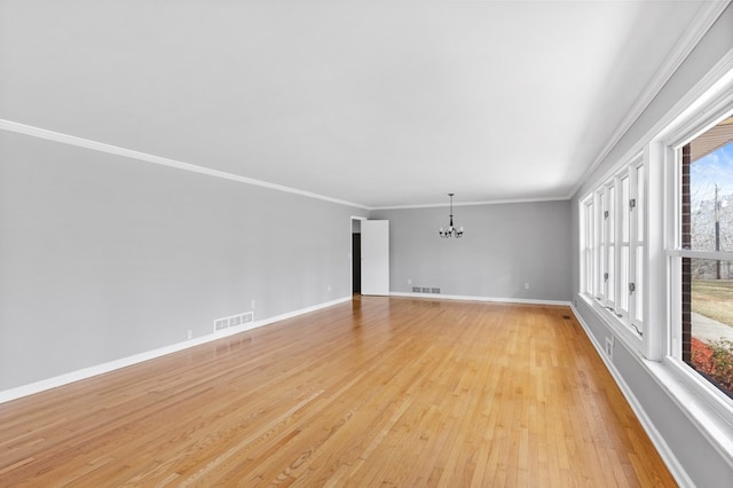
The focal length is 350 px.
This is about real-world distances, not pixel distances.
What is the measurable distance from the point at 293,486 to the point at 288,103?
259 cm

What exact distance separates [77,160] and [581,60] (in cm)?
459

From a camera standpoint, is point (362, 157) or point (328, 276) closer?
point (362, 157)

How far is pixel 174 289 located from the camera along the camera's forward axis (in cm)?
460

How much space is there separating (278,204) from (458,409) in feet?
15.9

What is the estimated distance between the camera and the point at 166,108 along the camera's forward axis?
9.18ft

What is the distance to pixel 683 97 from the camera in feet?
6.34

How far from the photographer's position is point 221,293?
5.32 meters

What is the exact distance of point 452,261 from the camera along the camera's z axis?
9109mm

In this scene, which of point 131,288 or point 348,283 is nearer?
point 131,288

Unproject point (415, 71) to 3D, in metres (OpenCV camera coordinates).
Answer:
(0.31, -1.09, 2.22)

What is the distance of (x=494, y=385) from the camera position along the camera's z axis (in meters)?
3.46

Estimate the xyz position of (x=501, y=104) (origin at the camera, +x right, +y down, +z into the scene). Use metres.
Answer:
(1.06, -1.10, 2.76)

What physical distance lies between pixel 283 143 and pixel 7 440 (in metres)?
3.28

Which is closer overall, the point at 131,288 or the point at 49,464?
the point at 49,464

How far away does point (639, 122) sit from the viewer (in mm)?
2844

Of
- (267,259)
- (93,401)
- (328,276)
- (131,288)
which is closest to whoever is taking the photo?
(93,401)

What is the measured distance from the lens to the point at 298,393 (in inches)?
130

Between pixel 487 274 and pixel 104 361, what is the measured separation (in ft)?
25.3

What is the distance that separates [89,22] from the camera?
1720mm

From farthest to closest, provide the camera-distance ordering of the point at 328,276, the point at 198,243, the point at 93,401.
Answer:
the point at 328,276
the point at 198,243
the point at 93,401

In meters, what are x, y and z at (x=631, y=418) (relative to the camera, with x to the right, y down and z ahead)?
(2.09, 1.38, 2.76)

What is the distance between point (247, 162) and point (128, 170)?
1.35 m
